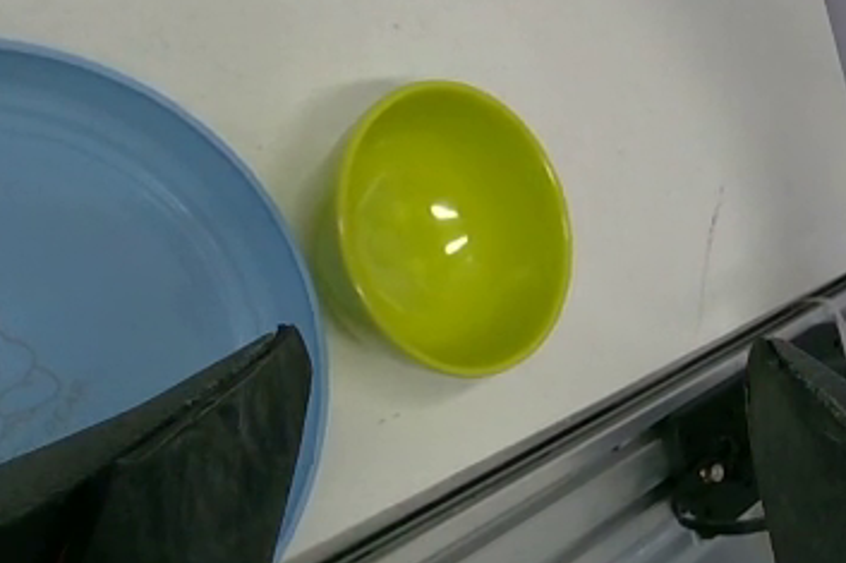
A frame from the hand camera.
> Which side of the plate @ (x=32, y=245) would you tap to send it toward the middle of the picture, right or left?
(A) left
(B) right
(A)
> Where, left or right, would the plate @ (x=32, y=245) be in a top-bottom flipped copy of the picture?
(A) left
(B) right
(A)
